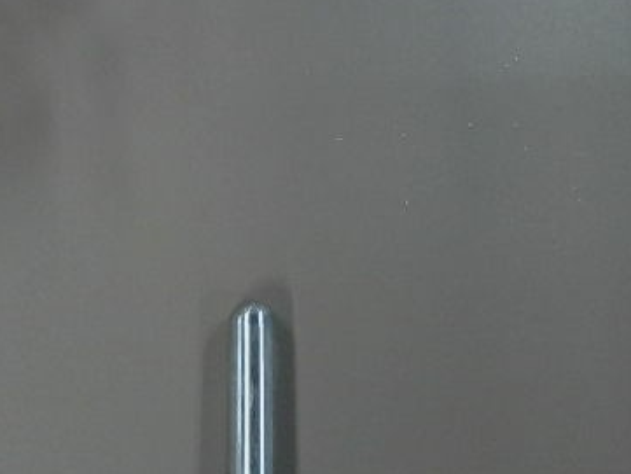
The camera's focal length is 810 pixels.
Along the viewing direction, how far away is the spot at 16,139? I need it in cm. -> 41.1 cm
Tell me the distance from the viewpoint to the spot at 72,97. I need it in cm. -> 42.0 cm
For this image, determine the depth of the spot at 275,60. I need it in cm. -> 44.4 cm
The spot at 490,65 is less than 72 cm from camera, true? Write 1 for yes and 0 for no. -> 1
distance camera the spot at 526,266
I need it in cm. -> 44.9 cm
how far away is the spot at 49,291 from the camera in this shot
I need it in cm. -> 40.2 cm
